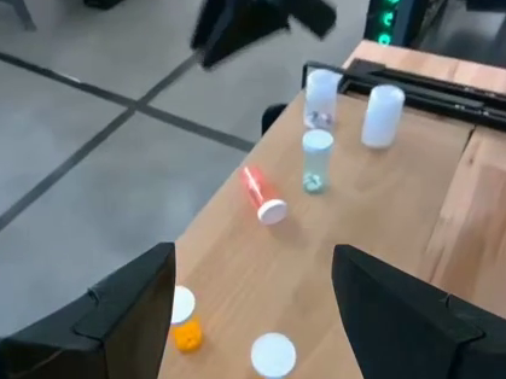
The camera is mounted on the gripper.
Which of the orange bottles near [273, 361] or the red bottle near [259, 197] could the wrist camera touch with a shorter straight move?
A. the orange bottles
B. the red bottle
Answer:
A. the orange bottles
A caption banner slides in from one edge of the photo. From which edge, bottom or top, must it come to cover the orange bottles near [273, 361] before the red bottle near [259, 197]?
A. top
B. bottom
Answer:
B. bottom
If the photo is revealed on screen with a downward wipe, which of the orange bottles near [273, 361] or the green bottle near [318, 162] shows up first?
A. the green bottle
B. the orange bottles
Answer:
A. the green bottle
If the orange bottles near [273, 361] and the red bottle near [259, 197] were towed in a line straight toward the camera, would the red bottle near [259, 197] be in front?
A. yes
B. no
Answer:
B. no
